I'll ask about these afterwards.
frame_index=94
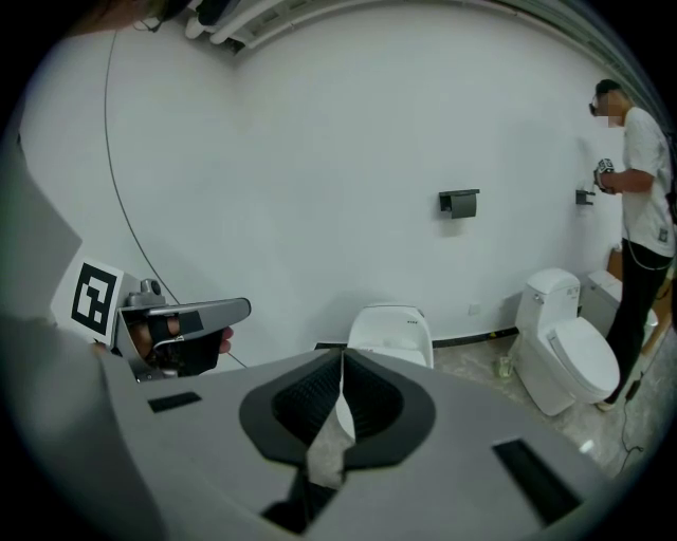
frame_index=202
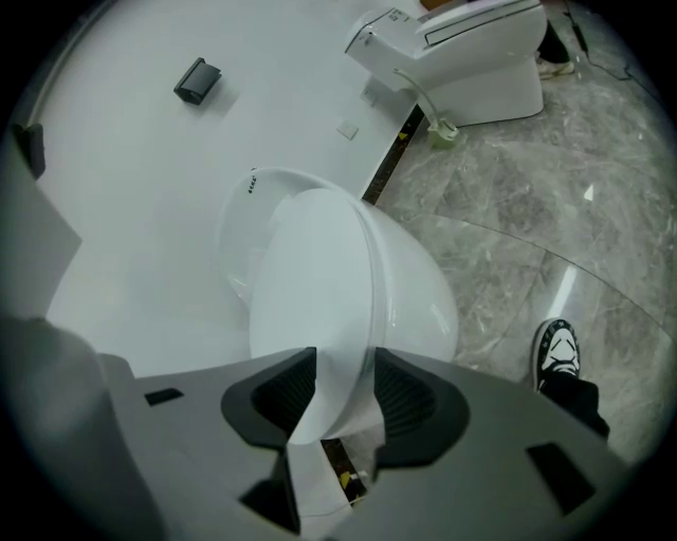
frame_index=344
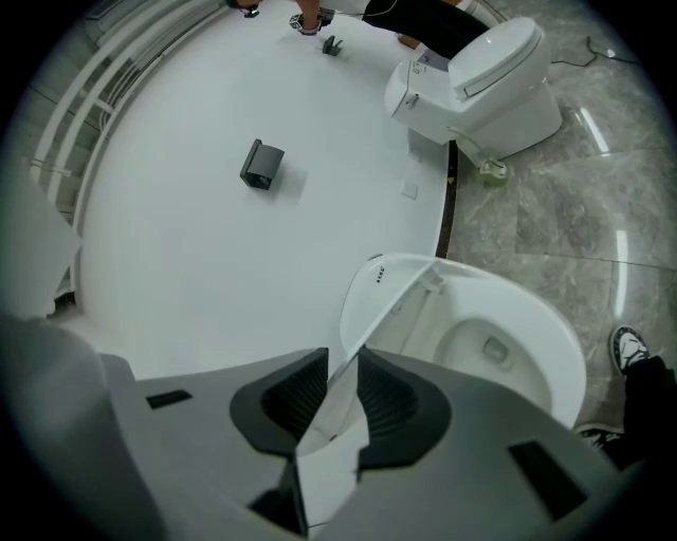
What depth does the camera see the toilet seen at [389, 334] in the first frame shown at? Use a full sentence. The toilet seen at [389, 334] in the first frame shown appears at a camera distance of 74.5 centimeters.
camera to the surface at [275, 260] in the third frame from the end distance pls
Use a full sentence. The estimated depth of the surface at [275, 260] in the third frame from the end from the camera is 103.9 centimeters.
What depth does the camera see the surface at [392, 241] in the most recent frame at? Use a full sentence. The camera's distance to the surface at [392, 241] in the most recent frame comes out to 77.2 centimeters.
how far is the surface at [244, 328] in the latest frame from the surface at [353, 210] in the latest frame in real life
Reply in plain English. Straight-line distance, the surface at [353, 210] in the latest frame to the surface at [244, 328] in the latest frame: 74.3 centimeters.
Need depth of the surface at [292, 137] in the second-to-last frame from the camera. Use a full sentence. The distance from the camera to the surface at [292, 137] in the second-to-last frame is 57.5 centimeters.
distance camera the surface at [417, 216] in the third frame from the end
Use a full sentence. The surface at [417, 216] in the third frame from the end is at a depth of 78.1 centimeters.
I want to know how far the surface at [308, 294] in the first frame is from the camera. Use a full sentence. From the lens, the surface at [308, 294] in the first frame is about 116.2 centimeters away.
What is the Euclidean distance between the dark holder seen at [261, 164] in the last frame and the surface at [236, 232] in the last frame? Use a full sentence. A straight line from the dark holder seen at [261, 164] in the last frame to the surface at [236, 232] in the last frame would be 30.2 centimeters long.
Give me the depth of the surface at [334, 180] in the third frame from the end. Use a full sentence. The camera's distance to the surface at [334, 180] in the third frame from the end comes out to 80.8 centimeters.
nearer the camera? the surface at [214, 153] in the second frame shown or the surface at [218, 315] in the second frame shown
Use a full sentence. Checking the surface at [214, 153] in the second frame shown against the surface at [218, 315] in the second frame shown, the one with less depth is the surface at [214, 153] in the second frame shown.
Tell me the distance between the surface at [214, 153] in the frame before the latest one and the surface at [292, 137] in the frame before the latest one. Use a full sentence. From the surface at [214, 153] in the frame before the latest one to the surface at [292, 137] in the frame before the latest one it is 34.6 centimeters.
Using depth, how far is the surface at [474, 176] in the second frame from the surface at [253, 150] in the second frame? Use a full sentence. The 3D distance between the surface at [474, 176] in the second frame and the surface at [253, 150] in the second frame comes to 88.6 centimeters.
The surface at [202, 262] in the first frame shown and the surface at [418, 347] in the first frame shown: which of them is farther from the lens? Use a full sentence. Out of the surface at [202, 262] in the first frame shown and the surface at [418, 347] in the first frame shown, the one further from the camera is the surface at [418, 347] in the first frame shown.
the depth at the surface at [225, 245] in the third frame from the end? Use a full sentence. The surface at [225, 245] in the third frame from the end has a depth from the camera of 68.2 centimeters.
